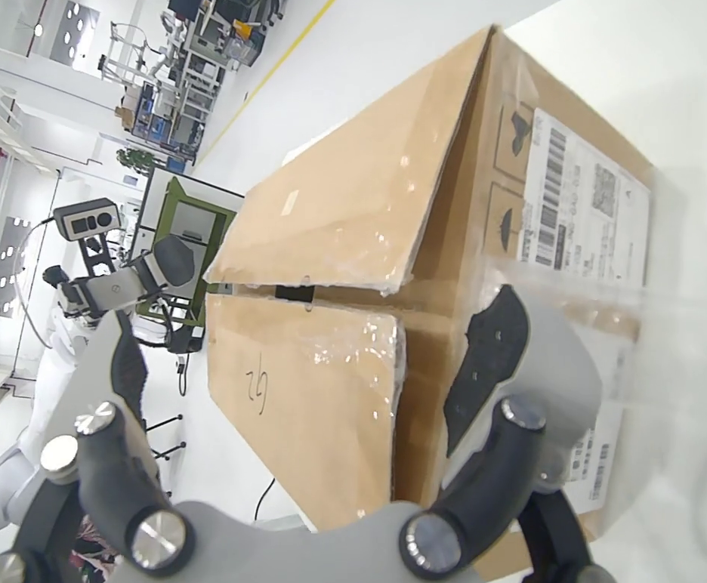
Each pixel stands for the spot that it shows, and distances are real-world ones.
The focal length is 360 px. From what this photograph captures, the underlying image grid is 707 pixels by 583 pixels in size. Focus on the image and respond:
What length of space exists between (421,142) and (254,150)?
3517mm

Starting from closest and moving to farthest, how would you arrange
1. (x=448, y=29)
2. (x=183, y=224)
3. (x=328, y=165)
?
(x=328, y=165)
(x=448, y=29)
(x=183, y=224)

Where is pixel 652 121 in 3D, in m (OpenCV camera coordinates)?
(0.192, -0.109, 0.237)

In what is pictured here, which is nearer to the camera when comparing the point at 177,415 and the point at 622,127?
the point at 622,127

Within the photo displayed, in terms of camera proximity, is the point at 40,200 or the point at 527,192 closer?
the point at 527,192

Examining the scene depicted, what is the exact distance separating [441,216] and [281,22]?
14.588 ft

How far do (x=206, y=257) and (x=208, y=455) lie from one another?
1.535m

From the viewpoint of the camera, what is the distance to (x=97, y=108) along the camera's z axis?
4648 mm

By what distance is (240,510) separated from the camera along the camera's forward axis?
190.8 cm

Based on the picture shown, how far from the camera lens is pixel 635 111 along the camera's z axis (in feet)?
0.806

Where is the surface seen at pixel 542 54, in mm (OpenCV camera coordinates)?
(161, -202, 312)

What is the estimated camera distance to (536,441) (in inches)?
2.78

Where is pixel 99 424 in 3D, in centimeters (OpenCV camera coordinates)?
(-5.5, 2.9, 7.0)

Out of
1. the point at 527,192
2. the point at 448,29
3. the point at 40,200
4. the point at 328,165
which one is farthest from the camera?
the point at 40,200

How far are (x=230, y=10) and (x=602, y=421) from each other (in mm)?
5007

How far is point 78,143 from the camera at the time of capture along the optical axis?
201.76 inches

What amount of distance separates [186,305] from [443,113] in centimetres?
205.6

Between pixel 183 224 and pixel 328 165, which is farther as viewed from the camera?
pixel 183 224

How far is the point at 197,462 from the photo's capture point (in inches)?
103.96

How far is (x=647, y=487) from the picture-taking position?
207 millimetres

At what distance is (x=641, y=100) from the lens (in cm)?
24.3

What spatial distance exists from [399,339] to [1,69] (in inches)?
268.65

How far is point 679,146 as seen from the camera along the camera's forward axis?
0.731 feet
